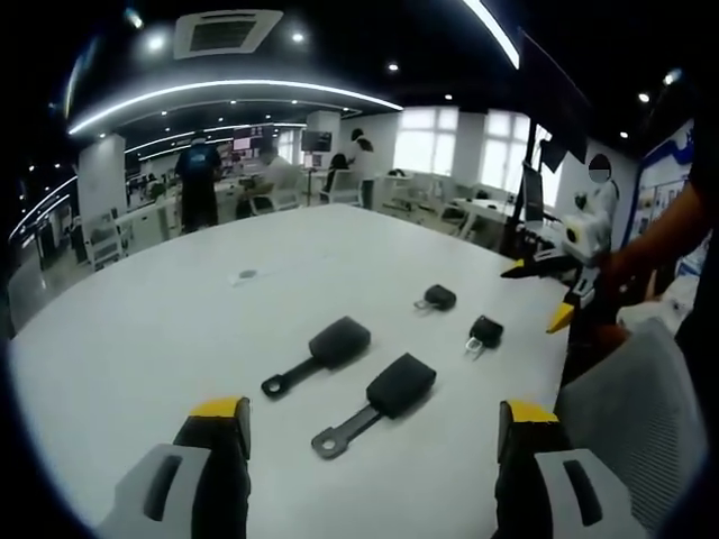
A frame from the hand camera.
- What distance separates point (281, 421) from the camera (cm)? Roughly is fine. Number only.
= 21
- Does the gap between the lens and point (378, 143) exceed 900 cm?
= no
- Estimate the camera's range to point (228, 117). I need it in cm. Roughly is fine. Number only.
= 366
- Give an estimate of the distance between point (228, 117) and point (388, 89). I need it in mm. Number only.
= 3587
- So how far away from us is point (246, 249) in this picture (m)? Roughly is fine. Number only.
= 0.61
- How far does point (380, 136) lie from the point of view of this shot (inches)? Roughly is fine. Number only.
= 179
